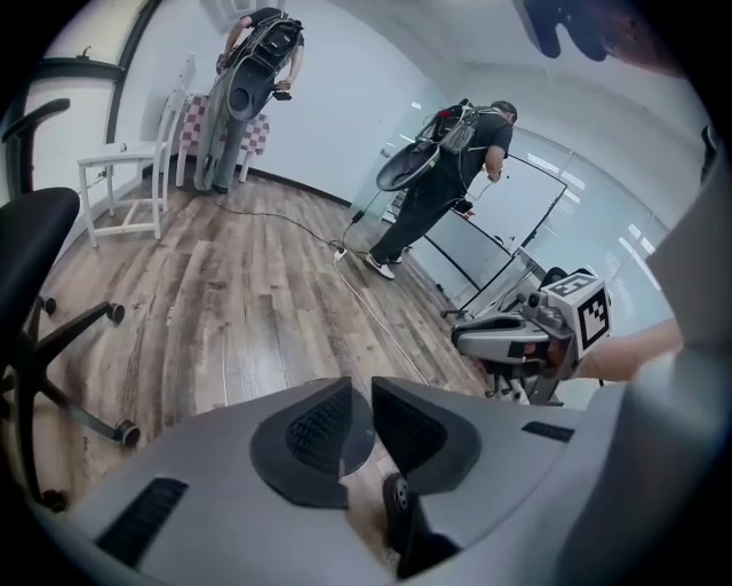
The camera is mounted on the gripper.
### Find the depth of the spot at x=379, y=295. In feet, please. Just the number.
4.0

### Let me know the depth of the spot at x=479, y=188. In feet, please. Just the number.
4.7

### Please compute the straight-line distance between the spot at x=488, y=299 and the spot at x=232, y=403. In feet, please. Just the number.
6.4

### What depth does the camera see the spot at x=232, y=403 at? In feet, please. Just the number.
1.3

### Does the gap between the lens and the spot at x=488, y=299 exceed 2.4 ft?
Yep.

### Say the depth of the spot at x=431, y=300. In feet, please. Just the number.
5.6

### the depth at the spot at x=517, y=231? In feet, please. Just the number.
3.9

